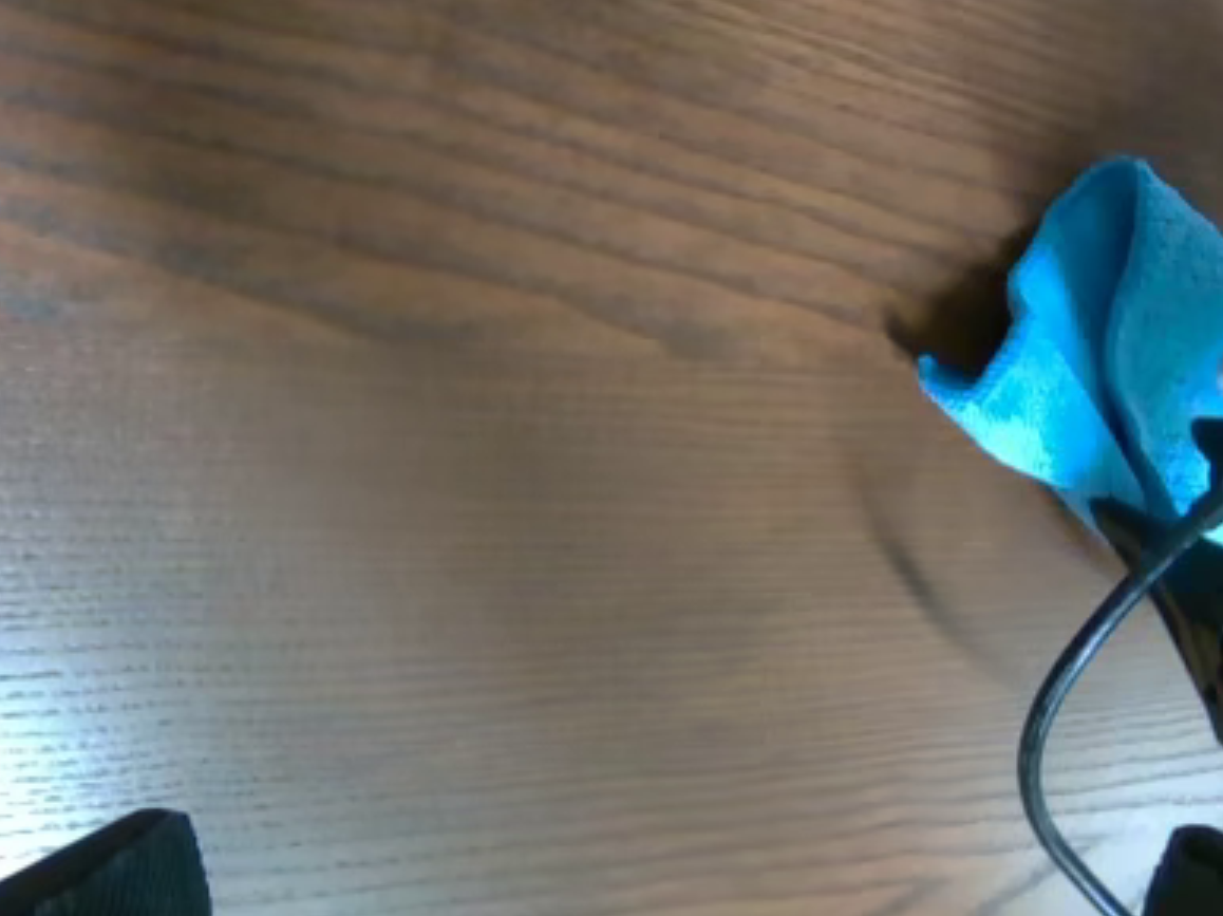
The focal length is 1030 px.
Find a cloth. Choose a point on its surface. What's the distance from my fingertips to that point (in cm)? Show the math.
Where the fingertips would meet: pixel (655, 869), depth ≈ 9.5 cm
Cloth: pixel (1142, 296), depth ≈ 34.2 cm
Forward = object depth − fingertip depth = 34.2 − 9.5 = 24.7 cm
Right of the fingertips ≈ 16.0 cm
Down from the fingertips ≈ -10.3 cm
Distance = √(forward² + right² + down²) = √(24.7² + 16.0² + (-10.3)²) = 31.2 cm
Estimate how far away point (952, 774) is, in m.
0.37
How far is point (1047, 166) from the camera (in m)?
0.35
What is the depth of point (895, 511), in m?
0.34
